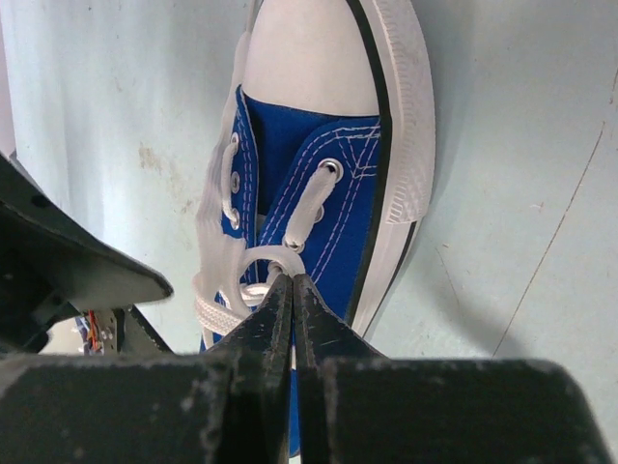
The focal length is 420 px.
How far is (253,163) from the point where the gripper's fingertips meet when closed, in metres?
0.054

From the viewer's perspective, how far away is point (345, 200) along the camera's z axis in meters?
0.156

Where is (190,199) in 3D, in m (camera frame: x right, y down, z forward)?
(-0.085, -0.023, 0.295)

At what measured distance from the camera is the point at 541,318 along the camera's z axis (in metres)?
0.151

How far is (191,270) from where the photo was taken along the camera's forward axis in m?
0.317

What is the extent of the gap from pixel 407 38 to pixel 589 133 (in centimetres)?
6.4

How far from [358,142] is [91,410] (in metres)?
0.128

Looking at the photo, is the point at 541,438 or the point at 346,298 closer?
the point at 541,438

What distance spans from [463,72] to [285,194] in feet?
0.257

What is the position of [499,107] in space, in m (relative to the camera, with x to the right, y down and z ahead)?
(0.066, -0.043, 0.146)

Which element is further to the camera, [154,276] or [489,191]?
[154,276]

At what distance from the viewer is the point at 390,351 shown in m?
0.202

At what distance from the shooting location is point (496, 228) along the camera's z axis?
6.11 inches

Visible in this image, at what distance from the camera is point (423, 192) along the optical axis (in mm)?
159

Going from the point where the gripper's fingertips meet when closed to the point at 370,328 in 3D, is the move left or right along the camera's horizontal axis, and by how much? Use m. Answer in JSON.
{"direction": "right", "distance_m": 0.036}

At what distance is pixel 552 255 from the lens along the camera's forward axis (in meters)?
0.144

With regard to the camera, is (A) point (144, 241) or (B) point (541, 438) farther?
(A) point (144, 241)

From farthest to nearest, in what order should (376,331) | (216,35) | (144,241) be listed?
(144,241)
(216,35)
(376,331)

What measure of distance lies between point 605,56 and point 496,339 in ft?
0.338

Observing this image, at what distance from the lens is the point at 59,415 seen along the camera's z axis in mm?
31

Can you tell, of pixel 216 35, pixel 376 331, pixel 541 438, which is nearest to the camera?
pixel 541 438

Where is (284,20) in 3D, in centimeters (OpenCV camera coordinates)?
(-0.9, -7.5, 14.8)

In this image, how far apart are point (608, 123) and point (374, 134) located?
0.070m

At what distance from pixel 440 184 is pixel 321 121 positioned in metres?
0.055

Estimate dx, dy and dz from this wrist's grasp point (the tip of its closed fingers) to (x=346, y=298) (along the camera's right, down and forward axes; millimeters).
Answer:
(21, 9, 23)

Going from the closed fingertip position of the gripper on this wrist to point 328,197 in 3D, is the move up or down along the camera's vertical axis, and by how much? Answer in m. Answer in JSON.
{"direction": "up", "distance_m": 0.031}

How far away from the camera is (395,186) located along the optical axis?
0.498ft
